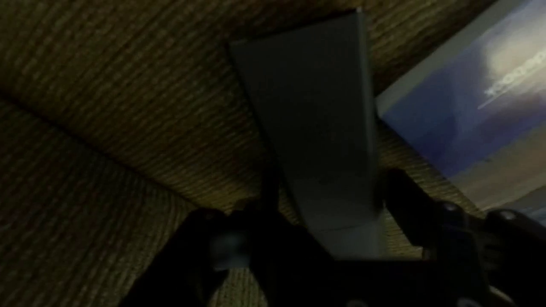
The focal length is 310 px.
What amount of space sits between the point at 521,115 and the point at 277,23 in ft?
0.323

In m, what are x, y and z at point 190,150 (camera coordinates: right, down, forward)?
(-0.040, -0.002, 0.146)

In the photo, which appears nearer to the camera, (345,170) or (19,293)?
(19,293)

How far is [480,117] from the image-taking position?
0.394 ft

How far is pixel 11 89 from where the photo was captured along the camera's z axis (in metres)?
0.131

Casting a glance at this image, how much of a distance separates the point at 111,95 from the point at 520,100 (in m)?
0.158

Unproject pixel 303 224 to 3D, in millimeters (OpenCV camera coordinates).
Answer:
(14, 34, 153)

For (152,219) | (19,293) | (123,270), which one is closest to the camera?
(19,293)

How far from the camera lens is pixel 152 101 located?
0.424 ft

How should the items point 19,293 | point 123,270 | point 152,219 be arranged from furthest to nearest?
1. point 152,219
2. point 123,270
3. point 19,293

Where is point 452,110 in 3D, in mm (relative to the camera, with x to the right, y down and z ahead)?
(67, -17, 118)

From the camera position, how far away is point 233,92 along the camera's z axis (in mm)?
126

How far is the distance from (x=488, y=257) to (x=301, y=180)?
7.4cm

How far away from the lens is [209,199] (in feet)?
0.565

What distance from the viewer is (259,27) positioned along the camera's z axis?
0.108 metres

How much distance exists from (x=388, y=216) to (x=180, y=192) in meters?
0.115

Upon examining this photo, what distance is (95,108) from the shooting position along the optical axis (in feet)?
0.439

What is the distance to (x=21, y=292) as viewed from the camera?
0.096 meters

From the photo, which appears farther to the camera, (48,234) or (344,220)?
(344,220)

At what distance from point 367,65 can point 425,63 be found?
0.026 metres

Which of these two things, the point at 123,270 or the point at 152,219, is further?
the point at 152,219

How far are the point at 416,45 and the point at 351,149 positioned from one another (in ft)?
0.141

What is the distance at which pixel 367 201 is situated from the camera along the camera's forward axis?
140 millimetres
